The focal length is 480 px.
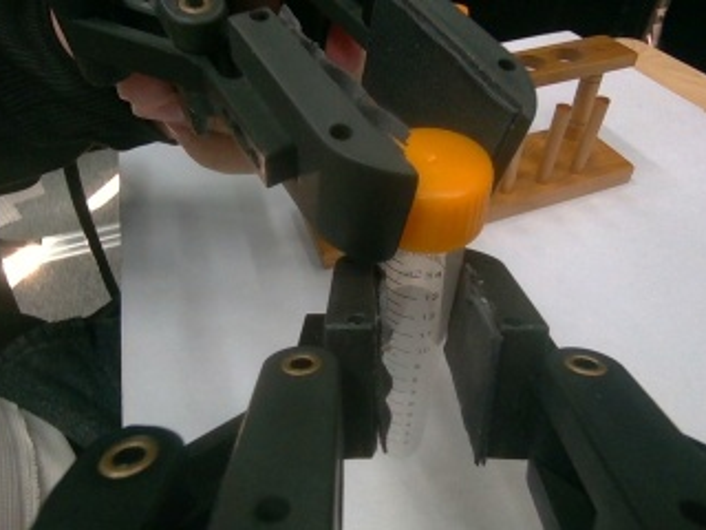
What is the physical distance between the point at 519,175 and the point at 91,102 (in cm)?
26.8

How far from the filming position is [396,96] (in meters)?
0.093

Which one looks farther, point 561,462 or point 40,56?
point 40,56

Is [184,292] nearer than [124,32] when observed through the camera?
No

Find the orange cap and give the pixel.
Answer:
(440, 188)

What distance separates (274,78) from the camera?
0.070m

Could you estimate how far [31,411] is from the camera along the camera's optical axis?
0.972 feet

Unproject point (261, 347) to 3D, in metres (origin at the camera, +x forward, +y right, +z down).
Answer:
(0.269, -0.051, 0.046)

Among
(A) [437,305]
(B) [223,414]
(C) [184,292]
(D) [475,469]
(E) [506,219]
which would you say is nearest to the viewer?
(A) [437,305]

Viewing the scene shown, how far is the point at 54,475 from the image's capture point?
10.37 inches

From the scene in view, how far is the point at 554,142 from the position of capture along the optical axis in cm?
31.0

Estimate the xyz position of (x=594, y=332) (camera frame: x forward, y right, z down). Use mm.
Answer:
(263, 135, 38)

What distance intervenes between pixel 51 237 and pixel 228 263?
1.266 meters

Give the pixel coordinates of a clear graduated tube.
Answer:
[409, 332]

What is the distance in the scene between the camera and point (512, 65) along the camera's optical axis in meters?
0.076

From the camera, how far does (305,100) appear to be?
0.224 feet

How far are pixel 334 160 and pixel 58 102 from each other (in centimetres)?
17.0

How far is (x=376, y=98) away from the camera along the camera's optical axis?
99mm

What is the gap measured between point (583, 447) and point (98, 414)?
0.316 meters
